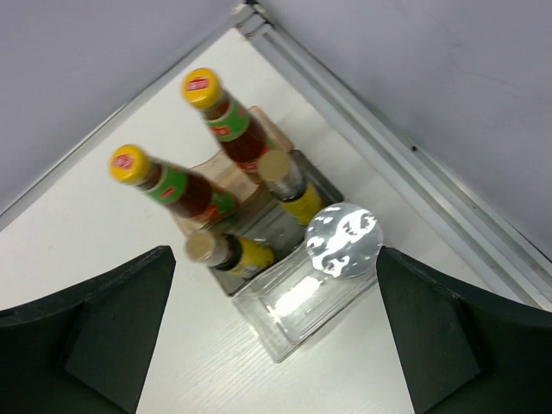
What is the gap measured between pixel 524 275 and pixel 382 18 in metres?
0.304

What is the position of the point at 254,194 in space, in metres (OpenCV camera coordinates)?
(-0.022, -0.013, 0.408)

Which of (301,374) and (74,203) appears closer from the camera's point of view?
(301,374)

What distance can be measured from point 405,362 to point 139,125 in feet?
1.707

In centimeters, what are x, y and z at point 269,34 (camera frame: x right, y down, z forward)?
(-0.5, -27.0, 53.1)

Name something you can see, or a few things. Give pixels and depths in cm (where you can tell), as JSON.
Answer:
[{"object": "metal rail", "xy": [405, 164], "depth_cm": 42.3}, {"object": "clear tray", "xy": [278, 332]}]

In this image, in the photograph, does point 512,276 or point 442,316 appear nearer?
point 442,316

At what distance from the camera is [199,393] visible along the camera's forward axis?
0.400 m

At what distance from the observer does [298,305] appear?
392 millimetres

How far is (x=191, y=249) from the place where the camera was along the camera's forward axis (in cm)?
27.8

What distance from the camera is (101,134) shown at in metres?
0.557

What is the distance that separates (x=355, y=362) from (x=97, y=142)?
1.648 feet

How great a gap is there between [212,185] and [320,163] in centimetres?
14.2

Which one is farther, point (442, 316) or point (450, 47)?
point (450, 47)

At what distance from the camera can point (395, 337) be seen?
126 mm

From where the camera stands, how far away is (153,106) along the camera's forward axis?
53.4cm

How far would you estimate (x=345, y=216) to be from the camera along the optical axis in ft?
0.819

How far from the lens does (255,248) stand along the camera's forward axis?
351mm
